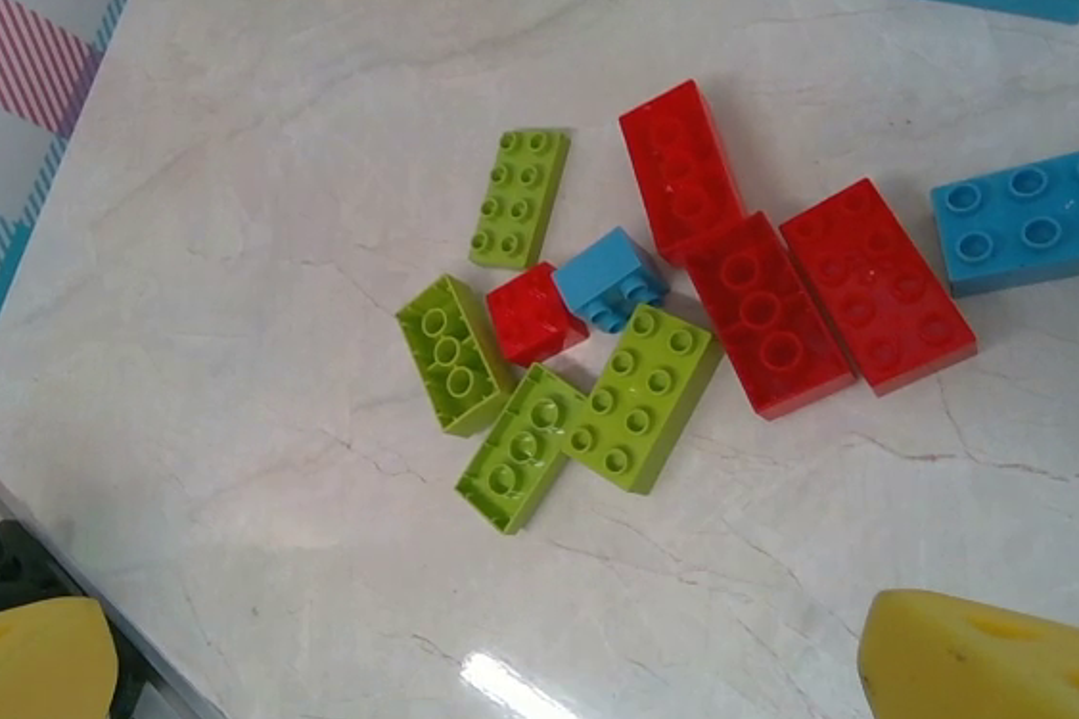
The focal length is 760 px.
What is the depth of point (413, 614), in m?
0.327
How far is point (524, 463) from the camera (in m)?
0.300
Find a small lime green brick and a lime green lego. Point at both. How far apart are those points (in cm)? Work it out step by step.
Small lime green brick: at (658, 374), depth ≈ 26.8 cm
Lime green lego: at (445, 326), depth ≈ 32.6 cm
Gap across the image ≈ 8.0 cm
Depth gap = 32.6 - 26.8 = 5.8 cm
Total distance = √(gap across the image² + depth gap²) = √(8.0² + 5.8²) = 9.9 cm
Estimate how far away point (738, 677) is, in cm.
24.9
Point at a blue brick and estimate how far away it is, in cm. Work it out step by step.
Pixel: (1014, 227)
Edge pixels: (1011, 168), (1034, 283)
Size in pixels = √((1034 - 1011)² + (283 - 168)²) = 117 px
Real size ≈ 3.5 cm
Depth = focal length × real size / size in pixels = 760 × 3.5 / 117 = 22.7 cm
